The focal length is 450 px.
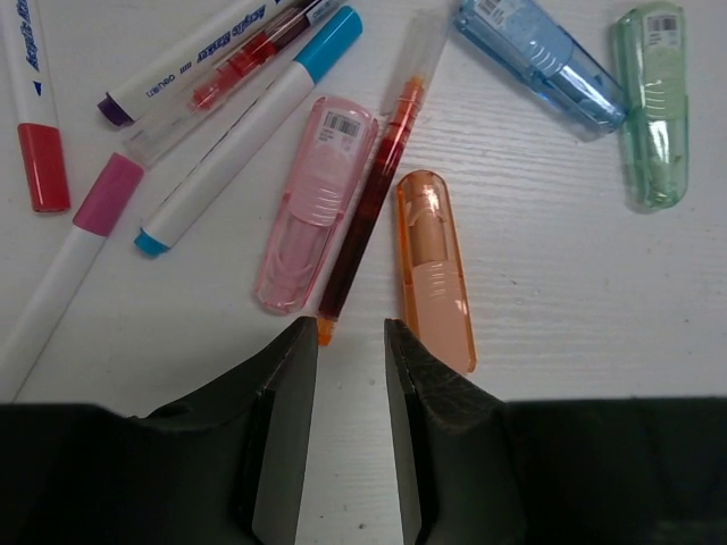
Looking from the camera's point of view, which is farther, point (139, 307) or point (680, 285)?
point (680, 285)

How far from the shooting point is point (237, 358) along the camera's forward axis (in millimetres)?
177

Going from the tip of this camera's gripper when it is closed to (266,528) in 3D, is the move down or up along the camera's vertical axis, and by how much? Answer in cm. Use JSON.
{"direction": "down", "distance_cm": 3.1}

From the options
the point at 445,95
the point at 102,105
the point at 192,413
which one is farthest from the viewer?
the point at 445,95

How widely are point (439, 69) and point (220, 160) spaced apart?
96mm

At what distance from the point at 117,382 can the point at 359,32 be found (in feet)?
0.55

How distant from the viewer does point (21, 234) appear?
16.4cm

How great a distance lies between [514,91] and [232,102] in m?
0.12

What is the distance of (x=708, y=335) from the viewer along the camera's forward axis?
0.20m

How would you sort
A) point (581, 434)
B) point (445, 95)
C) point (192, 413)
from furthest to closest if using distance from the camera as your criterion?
point (445, 95) > point (192, 413) > point (581, 434)

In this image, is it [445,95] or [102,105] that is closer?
[102,105]

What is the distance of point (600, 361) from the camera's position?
19.8cm

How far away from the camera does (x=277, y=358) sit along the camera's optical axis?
0.11 meters

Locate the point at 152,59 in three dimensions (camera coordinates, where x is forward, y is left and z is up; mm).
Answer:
(167, 81, 83)

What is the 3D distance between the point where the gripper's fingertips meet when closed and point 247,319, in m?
0.05

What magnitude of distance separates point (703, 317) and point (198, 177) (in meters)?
0.23

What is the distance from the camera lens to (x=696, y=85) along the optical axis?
0.650 feet

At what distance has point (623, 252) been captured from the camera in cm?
19.7

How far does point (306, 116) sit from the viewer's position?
0.18 meters

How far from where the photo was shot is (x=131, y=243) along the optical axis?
170mm

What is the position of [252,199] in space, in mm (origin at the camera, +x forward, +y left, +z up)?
(176, 45, 32)

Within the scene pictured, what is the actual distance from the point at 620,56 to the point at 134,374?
240 millimetres

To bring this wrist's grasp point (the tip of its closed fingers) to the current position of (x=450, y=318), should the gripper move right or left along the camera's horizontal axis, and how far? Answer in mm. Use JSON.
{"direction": "right", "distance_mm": 39}

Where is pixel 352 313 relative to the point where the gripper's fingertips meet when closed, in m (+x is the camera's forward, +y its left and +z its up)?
(0.033, 0.000, 0.002)

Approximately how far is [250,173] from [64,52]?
0.263ft

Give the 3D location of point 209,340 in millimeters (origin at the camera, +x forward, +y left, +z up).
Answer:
(175, 62, -24)

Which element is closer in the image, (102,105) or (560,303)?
(102,105)
